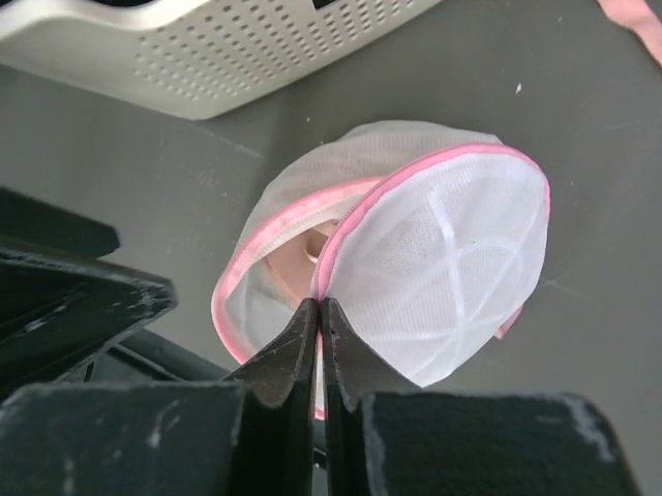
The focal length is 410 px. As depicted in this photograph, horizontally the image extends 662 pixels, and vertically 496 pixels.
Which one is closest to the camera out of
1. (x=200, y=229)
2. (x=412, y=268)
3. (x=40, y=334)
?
(x=40, y=334)

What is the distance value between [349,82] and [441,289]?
201 millimetres

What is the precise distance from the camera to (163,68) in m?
0.208

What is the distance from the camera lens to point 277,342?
3.88 inches

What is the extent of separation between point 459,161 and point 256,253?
121 mm

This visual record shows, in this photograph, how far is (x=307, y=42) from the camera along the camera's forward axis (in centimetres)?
24.7

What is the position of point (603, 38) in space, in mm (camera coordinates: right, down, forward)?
(188, -147, 277)

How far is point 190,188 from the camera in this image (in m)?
0.346

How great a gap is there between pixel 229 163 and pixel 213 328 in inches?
5.65

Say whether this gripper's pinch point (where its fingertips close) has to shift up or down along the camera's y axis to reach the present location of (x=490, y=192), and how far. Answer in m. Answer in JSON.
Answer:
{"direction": "up", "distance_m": 0.045}

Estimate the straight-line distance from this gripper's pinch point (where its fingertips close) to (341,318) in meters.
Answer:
0.032

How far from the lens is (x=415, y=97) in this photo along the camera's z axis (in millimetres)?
304

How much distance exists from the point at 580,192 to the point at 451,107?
0.111 m

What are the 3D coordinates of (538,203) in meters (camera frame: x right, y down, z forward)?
(0.095, -0.022, 0.185)

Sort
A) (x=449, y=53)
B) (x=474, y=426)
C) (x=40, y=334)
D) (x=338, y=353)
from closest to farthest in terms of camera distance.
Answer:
1. (x=474, y=426)
2. (x=338, y=353)
3. (x=40, y=334)
4. (x=449, y=53)

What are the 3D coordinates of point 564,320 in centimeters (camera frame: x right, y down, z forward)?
(17.4, 5.2, 30.0)

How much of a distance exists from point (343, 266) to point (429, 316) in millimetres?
55

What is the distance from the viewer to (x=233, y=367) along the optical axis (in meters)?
0.357

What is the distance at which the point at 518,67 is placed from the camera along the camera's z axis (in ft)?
0.946

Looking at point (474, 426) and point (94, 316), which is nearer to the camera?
point (474, 426)

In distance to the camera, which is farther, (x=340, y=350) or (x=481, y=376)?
(x=481, y=376)

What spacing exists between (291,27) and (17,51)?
12.6cm

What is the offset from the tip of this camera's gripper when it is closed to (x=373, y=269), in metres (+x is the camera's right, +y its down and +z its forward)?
(0.021, -0.013, 0.013)

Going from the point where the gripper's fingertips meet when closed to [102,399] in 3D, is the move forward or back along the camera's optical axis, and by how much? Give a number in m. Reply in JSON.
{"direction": "back", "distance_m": 0.116}

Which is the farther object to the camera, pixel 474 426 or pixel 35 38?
pixel 35 38

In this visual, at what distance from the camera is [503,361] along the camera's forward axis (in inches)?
12.27

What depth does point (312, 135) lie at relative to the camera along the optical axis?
322 millimetres
